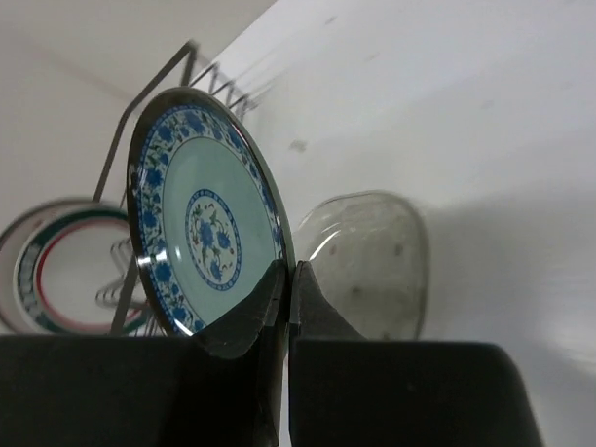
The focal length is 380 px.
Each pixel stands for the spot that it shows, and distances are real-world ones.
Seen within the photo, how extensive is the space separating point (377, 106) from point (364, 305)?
17.8 centimetres

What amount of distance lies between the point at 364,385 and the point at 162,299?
21.2 centimetres

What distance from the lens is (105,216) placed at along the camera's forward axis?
52.0cm

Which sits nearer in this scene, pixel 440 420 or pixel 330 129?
pixel 440 420

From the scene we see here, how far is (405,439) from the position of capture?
0.093 ft

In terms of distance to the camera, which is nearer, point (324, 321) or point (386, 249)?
point (324, 321)

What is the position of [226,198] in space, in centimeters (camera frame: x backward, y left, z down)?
(-17.7, 3.3, -1.2)

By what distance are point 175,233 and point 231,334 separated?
147 mm

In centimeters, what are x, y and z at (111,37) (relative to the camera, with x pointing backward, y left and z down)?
(-71.9, 35.2, -35.1)

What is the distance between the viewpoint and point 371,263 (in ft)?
0.939

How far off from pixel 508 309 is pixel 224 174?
0.544ft

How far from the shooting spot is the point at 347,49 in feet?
1.342

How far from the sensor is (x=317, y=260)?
333 mm

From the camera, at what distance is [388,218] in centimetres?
28.7

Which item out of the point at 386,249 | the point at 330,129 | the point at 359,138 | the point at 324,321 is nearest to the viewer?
the point at 324,321

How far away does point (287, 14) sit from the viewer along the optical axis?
55.7cm

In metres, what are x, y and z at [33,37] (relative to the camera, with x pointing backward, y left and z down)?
(-0.739, 0.510, -0.359)

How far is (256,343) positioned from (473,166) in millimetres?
227

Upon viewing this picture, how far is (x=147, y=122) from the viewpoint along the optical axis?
193 mm

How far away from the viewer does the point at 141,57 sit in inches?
30.06

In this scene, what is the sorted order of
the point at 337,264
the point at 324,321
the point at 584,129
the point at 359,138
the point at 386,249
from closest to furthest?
the point at 324,321 < the point at 584,129 < the point at 386,249 < the point at 337,264 < the point at 359,138

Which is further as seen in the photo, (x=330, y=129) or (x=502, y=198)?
(x=330, y=129)

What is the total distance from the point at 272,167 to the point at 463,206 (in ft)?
0.808
